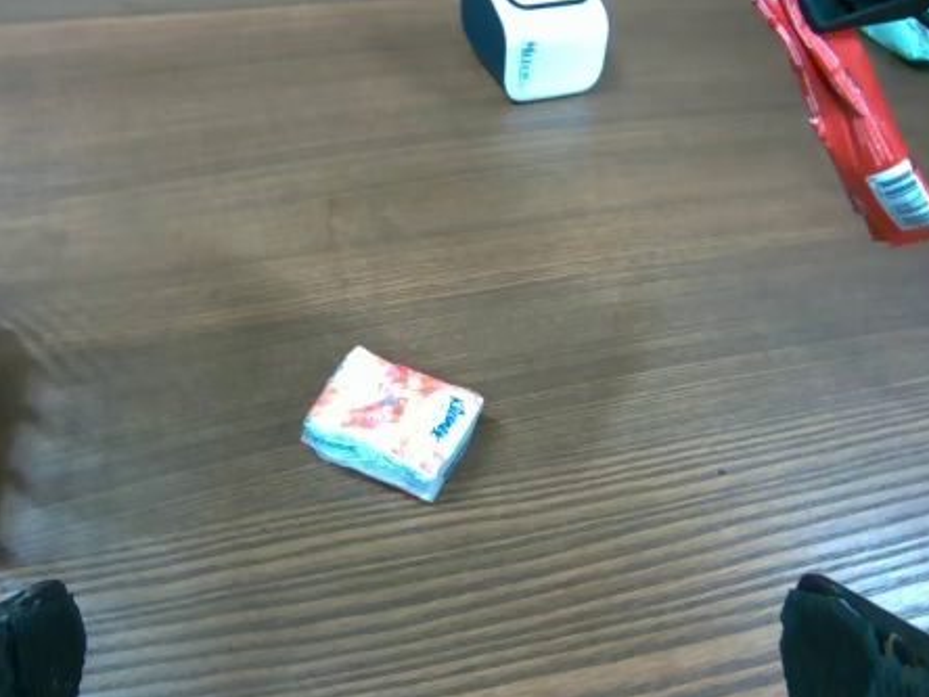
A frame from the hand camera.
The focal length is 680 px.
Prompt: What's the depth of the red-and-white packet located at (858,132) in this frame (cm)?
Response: 24.1 cm.

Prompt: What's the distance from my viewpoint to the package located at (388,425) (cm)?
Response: 31.2 cm.

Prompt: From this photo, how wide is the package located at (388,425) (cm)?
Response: 7.1 cm.

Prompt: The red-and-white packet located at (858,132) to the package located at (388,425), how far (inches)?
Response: 8.6 in.

